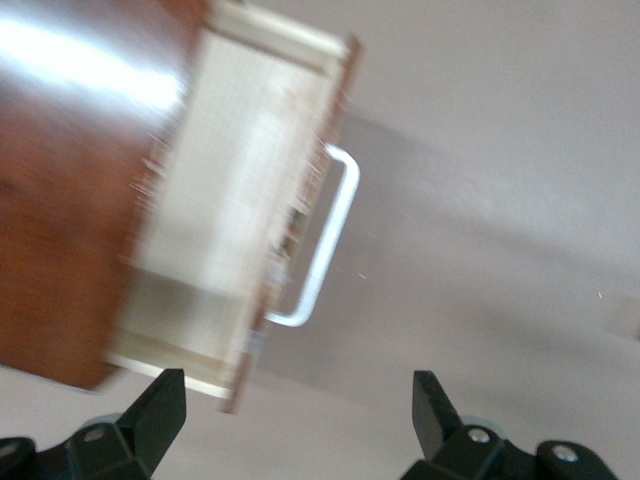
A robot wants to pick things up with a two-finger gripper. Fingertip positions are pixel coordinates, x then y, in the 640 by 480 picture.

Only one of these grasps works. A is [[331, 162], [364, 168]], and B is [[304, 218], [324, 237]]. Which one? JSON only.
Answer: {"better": "A", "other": "misses"}

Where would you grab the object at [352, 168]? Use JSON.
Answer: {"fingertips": [[324, 186], [368, 195]]}

